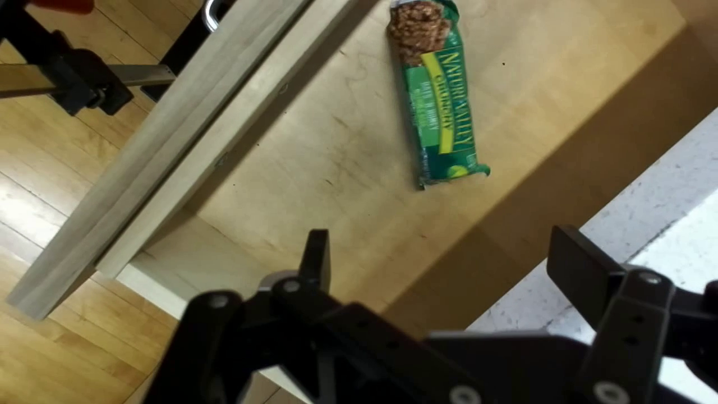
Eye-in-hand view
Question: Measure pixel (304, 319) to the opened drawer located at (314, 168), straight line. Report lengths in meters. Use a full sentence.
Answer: Measured in 3D, the distance from pixel (304, 319) to the opened drawer located at (314, 168) is 0.214 m.

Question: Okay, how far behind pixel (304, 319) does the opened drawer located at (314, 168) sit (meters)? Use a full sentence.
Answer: Compared with pixel (304, 319), the opened drawer located at (314, 168) is farther from the lens by 0.207 m.

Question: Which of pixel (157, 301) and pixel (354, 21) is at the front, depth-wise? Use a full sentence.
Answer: From the camera's viewpoint, the closer of pixel (157, 301) and pixel (354, 21) is pixel (157, 301).

